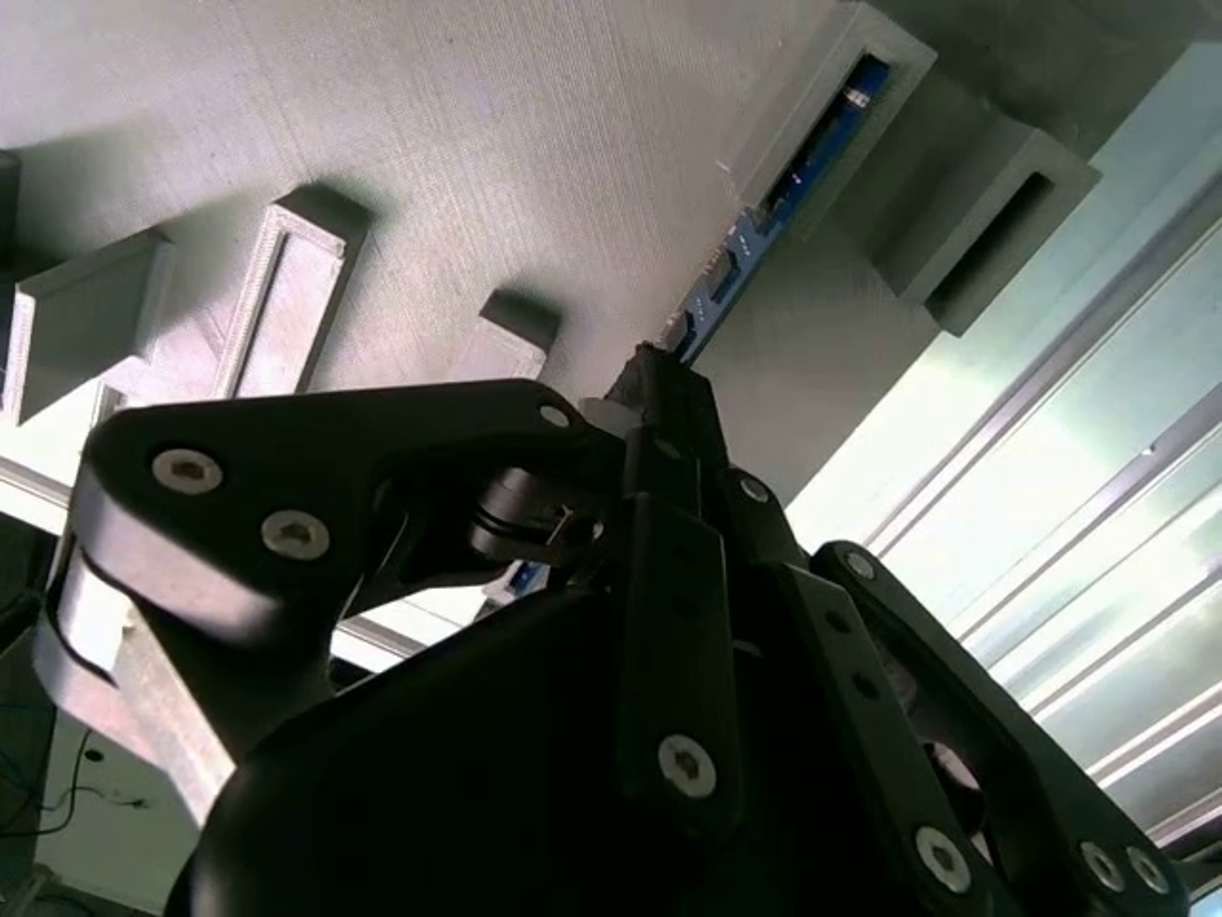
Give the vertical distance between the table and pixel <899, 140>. 0.0 inches.
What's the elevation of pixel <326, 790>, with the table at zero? 5.1 inches.
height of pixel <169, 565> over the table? 4.4 inches.
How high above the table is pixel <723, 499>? 2.5 inches.
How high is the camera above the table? 6.3 inches.
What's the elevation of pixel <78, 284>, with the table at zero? 1.1 inches.
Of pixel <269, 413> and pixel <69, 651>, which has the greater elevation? Pixel <69, 651>.
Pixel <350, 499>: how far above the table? 3.8 inches.
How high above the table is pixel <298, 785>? 5.1 inches.
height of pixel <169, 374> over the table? 0.0 inches.
